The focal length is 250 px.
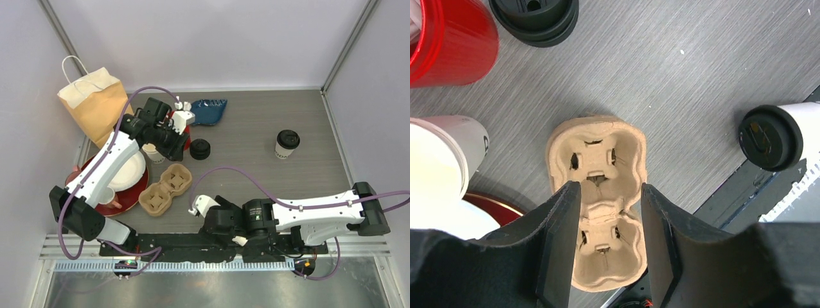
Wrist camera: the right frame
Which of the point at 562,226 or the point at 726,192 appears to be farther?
the point at 726,192

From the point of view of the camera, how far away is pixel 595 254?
0.344 meters

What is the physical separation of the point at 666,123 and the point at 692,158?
68 mm

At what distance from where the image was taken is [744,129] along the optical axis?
1.122 ft

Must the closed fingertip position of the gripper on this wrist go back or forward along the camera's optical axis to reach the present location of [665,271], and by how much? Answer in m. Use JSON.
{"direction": "back", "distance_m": 0.071}

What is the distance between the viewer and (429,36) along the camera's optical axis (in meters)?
0.154

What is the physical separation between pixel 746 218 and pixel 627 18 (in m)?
0.357

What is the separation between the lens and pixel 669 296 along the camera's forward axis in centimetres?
7.8

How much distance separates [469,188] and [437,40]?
0.219 m

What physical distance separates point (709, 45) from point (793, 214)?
326 millimetres

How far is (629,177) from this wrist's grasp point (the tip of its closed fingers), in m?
0.142

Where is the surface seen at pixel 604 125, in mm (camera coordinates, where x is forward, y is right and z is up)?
(249, -11, 29)

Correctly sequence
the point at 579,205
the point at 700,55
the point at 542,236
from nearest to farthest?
the point at 542,236 < the point at 579,205 < the point at 700,55

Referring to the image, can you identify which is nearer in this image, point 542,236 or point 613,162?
point 542,236

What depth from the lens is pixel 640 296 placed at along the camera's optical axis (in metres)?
0.422

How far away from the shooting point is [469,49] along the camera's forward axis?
0.705ft

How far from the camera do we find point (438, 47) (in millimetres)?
165

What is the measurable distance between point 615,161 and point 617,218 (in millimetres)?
68

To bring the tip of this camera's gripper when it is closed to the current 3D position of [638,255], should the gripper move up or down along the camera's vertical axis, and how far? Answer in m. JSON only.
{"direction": "down", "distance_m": 0.107}

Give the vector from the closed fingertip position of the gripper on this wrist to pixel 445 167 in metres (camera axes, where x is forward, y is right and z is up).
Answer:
(0.047, -0.130, 0.008)

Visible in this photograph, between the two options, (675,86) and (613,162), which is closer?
(613,162)

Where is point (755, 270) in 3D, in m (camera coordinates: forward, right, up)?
(0.036, 0.020, -0.017)

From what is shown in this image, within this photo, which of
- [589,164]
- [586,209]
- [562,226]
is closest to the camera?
[562,226]

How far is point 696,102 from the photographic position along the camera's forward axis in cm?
34.7

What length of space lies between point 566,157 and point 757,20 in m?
0.306

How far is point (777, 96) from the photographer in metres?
0.366

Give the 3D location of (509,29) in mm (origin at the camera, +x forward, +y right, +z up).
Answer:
(253, -108, 127)
